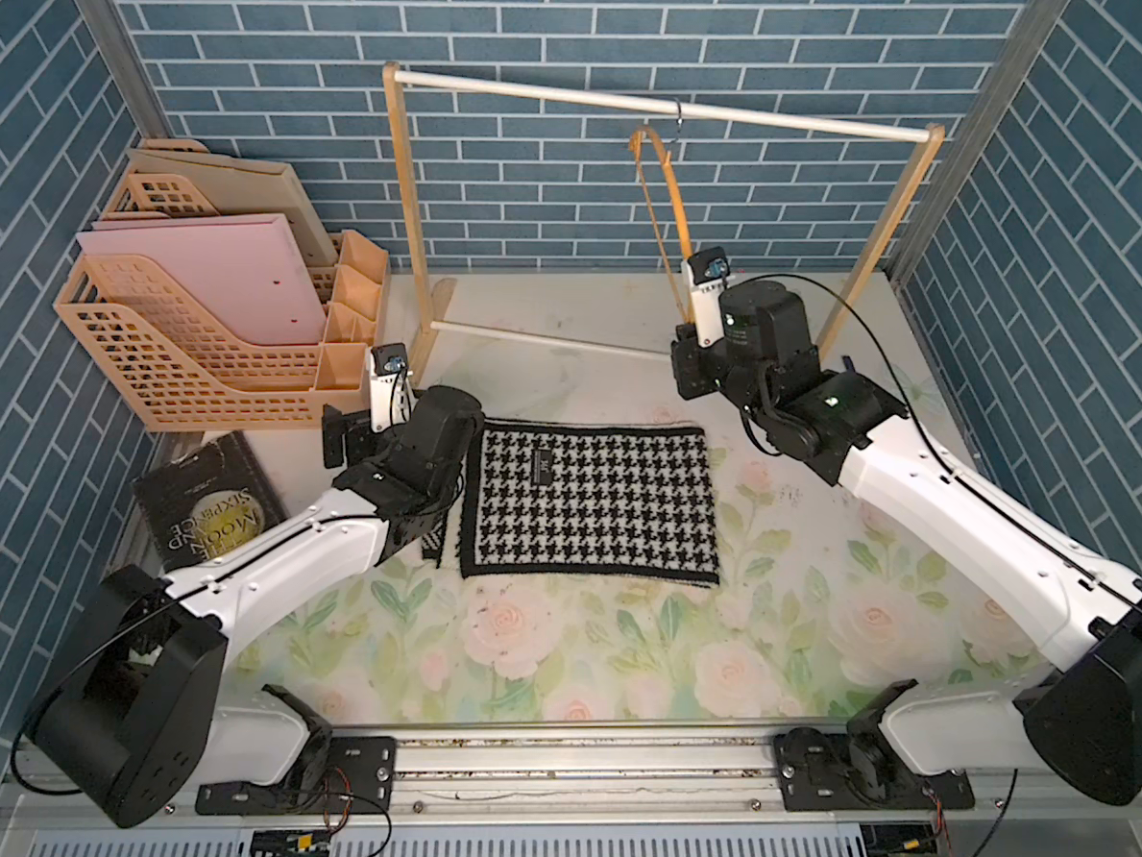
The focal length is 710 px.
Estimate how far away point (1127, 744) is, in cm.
40.5
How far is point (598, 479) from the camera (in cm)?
95.8
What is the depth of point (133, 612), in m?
0.440
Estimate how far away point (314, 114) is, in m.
1.031
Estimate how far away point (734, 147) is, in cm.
107.3
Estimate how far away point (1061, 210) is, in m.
0.895
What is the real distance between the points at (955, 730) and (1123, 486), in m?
0.426
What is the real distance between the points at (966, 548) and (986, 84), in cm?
79.1
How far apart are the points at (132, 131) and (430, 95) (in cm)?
43.0
